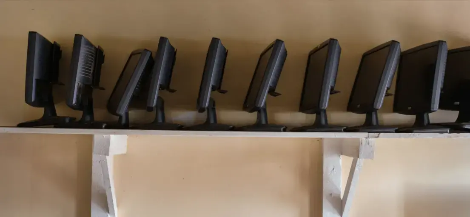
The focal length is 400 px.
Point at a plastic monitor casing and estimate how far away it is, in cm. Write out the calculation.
Pixel: (325, 75)
Opposite edges: (310, 112), (334, 38)
Apparent size = √((334 − 310)² + (112 − 38)²) = 78 px
Actual size ≈ 31.6 cm
Depth = focal length × actual size / apparent size = 400 × 31.6 / 78 = 162.1 cm
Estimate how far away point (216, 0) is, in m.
1.94
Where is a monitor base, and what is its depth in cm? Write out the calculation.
Pixel: (46, 121)
Opposite edges: (16, 125), (75, 118)
Apparent size = √((75 − 16)² + (125 − 118)²) = 59 px
Actual size ≈ 25.4 cm
Depth = focal length × actual size / apparent size = 400 × 25.4 / 59 = 172.2 cm
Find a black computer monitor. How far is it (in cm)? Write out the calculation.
Pixel: (41, 79)
Opposite edges: (40, 34), (44, 125)
Apparent size = √((44 − 40)² + (125 − 34)²) = 91 px
Actual size ≈ 39.6 cm
Depth = focal length × actual size / apparent size = 400 × 39.6 / 91 = 174.1 cm
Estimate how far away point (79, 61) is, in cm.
166.4
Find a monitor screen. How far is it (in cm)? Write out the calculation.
Pixel: (417, 80)
Opposite edges: (408, 113), (433, 43)
Apparent size = √((433 − 408)² + (113 − 43)²) = 74 px
Actual size ≈ 32.4 cm
Depth = focal length × actual size / apparent size = 400 × 32.4 / 74 = 175.1 cm
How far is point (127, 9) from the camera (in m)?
1.94
